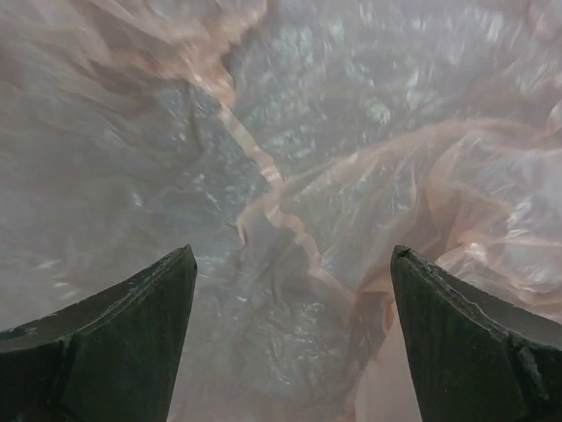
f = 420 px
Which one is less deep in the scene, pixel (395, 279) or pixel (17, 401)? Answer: pixel (17, 401)
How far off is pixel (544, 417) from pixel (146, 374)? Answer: 8.4 cm
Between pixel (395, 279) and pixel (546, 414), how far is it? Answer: 8.9 cm
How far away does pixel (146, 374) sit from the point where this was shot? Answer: 10.3 cm
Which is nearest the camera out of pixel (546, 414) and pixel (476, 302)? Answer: pixel (546, 414)
